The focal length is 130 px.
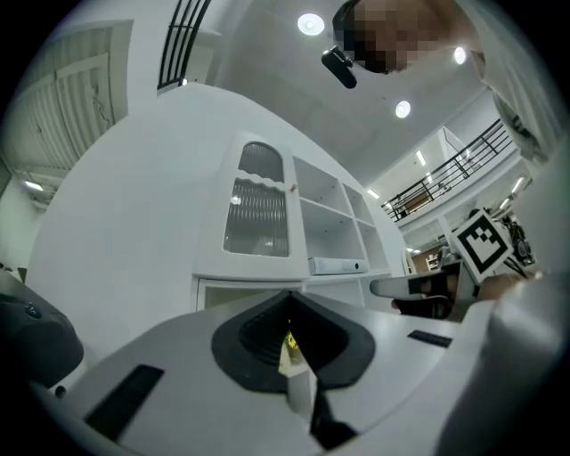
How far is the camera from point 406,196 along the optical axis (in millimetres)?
4071

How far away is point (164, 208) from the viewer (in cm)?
48.5

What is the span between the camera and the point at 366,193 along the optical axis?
1958 millimetres

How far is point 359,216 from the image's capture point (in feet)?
3.170

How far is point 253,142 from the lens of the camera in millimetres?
548

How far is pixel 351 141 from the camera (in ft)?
14.602

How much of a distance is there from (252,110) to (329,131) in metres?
4.052

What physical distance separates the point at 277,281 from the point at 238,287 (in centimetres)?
10.3

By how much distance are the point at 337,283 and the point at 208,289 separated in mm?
756

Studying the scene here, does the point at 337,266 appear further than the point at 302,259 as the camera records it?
Yes

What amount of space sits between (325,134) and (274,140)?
433.7cm

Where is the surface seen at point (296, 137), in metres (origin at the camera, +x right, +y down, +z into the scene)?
(0.116, -1.137, 1.535)

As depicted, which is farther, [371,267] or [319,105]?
[319,105]

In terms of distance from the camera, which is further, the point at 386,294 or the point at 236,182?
the point at 236,182

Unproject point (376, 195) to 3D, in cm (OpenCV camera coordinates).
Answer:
(455.4, -159.3, 607.4)

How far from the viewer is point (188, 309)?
0.385 meters

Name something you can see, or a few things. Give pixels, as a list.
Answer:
- ceiling lamps (310, 23)

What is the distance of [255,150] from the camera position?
534 mm
